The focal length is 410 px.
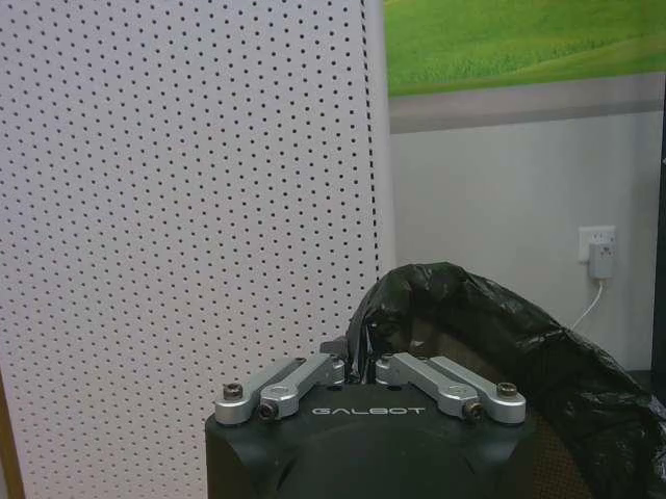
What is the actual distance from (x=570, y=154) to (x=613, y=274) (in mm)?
311

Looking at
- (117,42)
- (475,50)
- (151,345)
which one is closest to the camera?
(117,42)

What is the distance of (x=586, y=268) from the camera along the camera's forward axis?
983 millimetres

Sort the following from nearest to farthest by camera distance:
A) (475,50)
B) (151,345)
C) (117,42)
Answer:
(117,42), (151,345), (475,50)

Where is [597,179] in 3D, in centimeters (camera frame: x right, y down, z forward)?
(61.8, -18.0, 95.2)

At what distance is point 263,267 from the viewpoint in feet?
1.653

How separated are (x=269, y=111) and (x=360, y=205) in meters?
0.152

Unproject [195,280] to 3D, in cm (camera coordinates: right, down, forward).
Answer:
(-17.4, 3.1, 51.3)

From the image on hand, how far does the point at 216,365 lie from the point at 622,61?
1.056m

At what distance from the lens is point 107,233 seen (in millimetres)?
513

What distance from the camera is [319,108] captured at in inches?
18.50

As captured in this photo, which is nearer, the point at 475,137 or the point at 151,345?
the point at 151,345

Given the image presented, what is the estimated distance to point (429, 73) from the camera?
3.089ft

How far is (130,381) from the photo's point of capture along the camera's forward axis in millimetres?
543

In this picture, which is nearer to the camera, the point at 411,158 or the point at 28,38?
the point at 28,38

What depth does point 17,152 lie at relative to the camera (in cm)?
50.4

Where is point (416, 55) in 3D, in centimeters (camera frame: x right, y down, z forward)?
(19.0, -46.1, 93.7)

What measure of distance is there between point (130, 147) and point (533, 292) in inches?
36.24

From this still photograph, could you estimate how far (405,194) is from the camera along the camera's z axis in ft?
3.246

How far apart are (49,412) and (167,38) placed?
51.6 centimetres

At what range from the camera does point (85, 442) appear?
564 mm

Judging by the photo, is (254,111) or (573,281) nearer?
(254,111)

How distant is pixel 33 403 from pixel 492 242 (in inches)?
36.94
